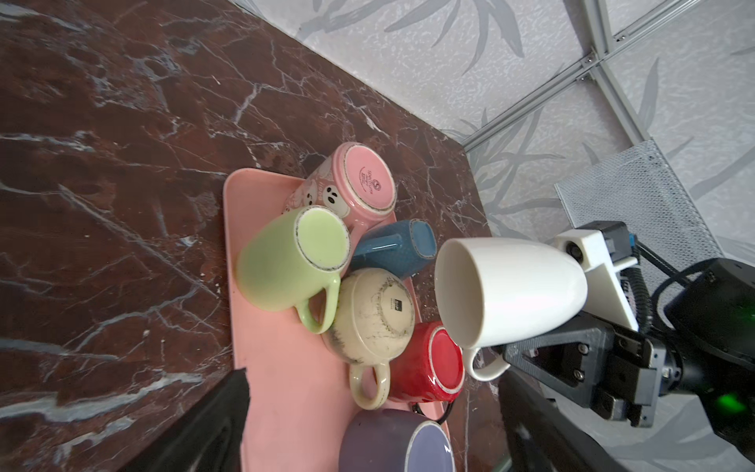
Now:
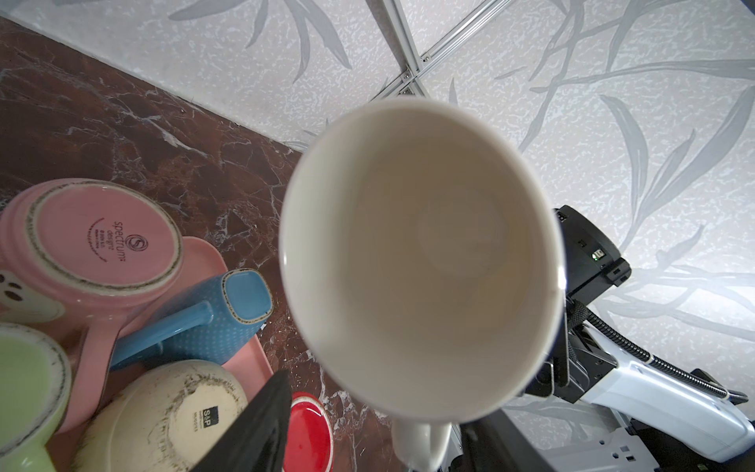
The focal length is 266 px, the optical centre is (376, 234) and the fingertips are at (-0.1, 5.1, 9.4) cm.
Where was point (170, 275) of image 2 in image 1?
[389, 210]
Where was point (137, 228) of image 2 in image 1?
[377, 176]
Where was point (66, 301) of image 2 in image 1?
[352, 207]
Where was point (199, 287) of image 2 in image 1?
[393, 226]
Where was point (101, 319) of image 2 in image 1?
[359, 224]
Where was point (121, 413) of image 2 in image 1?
[357, 282]
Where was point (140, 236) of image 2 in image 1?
[378, 181]
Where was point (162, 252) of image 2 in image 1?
[386, 193]
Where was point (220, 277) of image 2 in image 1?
[408, 221]
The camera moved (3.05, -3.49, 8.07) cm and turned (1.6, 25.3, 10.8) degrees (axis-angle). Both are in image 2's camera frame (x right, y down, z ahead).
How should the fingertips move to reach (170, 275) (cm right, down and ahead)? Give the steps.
Same point in image 1: (389, 210)
Lens distortion: small
Corrected for the turn = (389, 210) rotated by (-1.6, -25.3, -10.8) degrees = (262, 226)
Disparity in x = 262 - 170 = 92 px
Pixels from centre = 262 - 376 = -114 px
Depth = (focal length · move right - pixels from centre · move ahead) / disparity = (266 · 3.05 - (-114) · 8.07) / 92 = (811.3 - (-919.98)) / 92 = 1731.28 / 92 = 18.8 cm
Right of the camera ≈ -14.6 cm
Down from the camera ≈ 2.7 cm
Offset = (right, down, depth) - fingertips = (-14.6, 2.7, 18.8) - (-0.1, 5.1, 9.4) = (-14.5, -2.4, 9.4) cm
Between the fingers? no
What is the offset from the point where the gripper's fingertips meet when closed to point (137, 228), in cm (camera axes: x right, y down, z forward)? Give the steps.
Same point in image 1: (377, 176)
Lens distortion: small
Corrected for the turn = (377, 176) rotated by (-1.6, -25.3, -10.8) degrees = (241, 191)
Disparity in x = 241 - 137 = 104 px
Pixels from centre = 241 - 376 = -135 px
Depth = (focal length · move right - pixels from centre · move ahead) / disparity = (266 · 3.05 - (-135) · 8.07) / 104 = (811.3 - (-1089.45)) / 104 = 1900.75 / 104 = 18.3 cm
Right of the camera = (x - centre x) · depth / focal length = (137 - 376) · 18.3 / 266 = -16.4 cm
Down from the camera = (y - centre y) · depth / focal length = (228 - 234) · 18.3 / 266 = -0.4 cm
Offset = (right, down, depth) - fingertips = (-16.4, -0.4, 18.3) - (-0.1, 5.1, 9.4) = (-16.3, -5.5, 8.9) cm
Between the fingers? no
